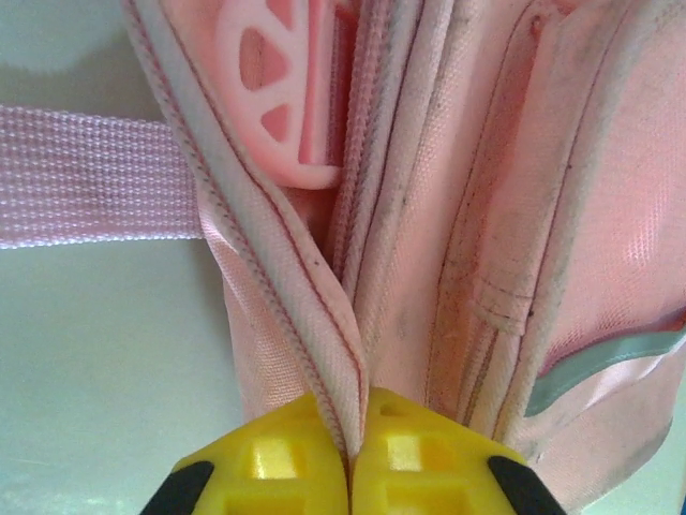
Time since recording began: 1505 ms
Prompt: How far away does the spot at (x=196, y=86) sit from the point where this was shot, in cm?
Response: It's roughly 6.6 cm from the lens.

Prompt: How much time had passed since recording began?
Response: 1505 ms had passed since recording began.

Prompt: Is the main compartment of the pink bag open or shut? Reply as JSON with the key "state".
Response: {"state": "open"}

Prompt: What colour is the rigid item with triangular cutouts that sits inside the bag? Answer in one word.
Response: Pink

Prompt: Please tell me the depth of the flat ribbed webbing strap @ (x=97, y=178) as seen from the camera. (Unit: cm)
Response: Looks like 8.2 cm.

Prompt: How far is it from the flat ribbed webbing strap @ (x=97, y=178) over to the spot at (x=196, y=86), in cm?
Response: 3.2 cm or so.

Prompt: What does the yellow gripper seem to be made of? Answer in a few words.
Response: Molded plastic or rubber

